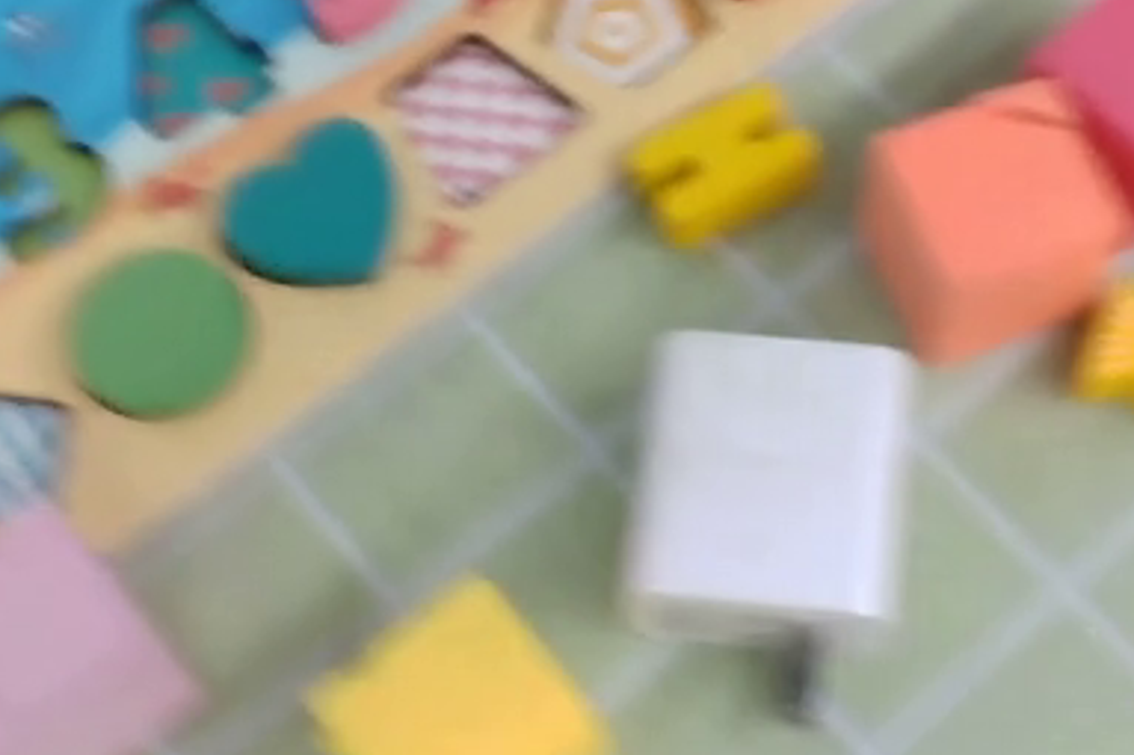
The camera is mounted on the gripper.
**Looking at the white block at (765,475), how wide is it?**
5 cm

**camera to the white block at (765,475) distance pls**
32 cm

